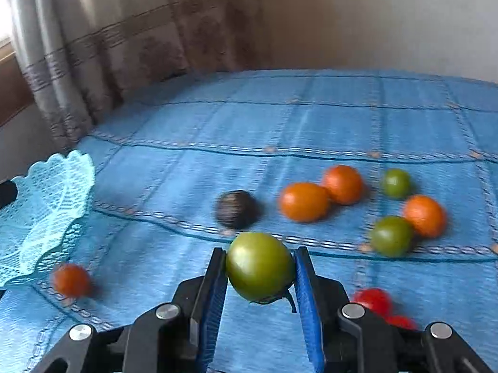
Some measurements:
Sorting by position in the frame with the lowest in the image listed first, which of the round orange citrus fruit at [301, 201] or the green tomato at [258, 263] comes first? the green tomato
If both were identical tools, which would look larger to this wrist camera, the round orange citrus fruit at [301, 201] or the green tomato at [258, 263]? the green tomato
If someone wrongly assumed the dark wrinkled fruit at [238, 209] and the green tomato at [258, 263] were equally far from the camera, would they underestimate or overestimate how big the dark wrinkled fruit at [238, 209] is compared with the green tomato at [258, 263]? underestimate
